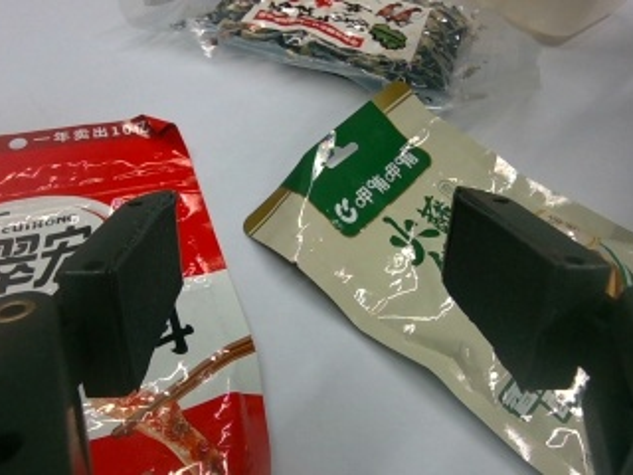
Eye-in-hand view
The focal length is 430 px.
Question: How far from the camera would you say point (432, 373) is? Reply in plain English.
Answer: Approximately 17cm.

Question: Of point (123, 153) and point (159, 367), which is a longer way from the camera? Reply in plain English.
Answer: I'd go with point (123, 153).

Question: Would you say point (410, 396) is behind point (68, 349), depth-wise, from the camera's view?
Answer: Yes.

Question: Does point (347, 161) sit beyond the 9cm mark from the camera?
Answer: Yes.

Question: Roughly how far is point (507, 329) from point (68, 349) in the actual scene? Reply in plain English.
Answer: 8cm or so.

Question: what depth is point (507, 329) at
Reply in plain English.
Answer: The camera is 9cm from point (507, 329).

